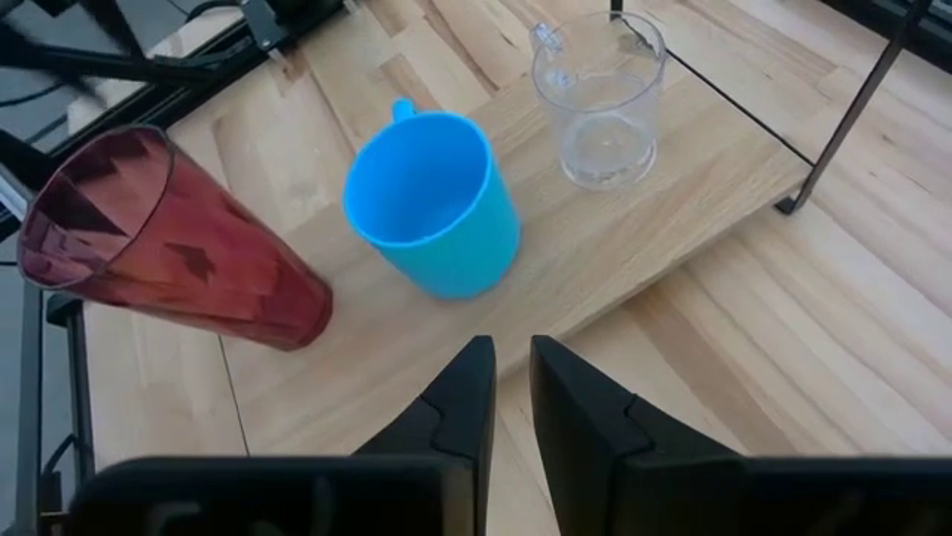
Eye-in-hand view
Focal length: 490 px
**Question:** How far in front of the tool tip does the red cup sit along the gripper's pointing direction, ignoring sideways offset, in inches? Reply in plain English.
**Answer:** The forward distance from the fingertips along the gripper's axis to the red cup is 4 in.

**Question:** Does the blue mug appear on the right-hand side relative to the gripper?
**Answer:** no

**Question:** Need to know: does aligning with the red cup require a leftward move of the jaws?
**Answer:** yes

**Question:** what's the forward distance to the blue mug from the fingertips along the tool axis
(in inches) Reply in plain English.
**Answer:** Projected onto the approach axis, the distance from the fingertips to the blue mug comes to 9 in.

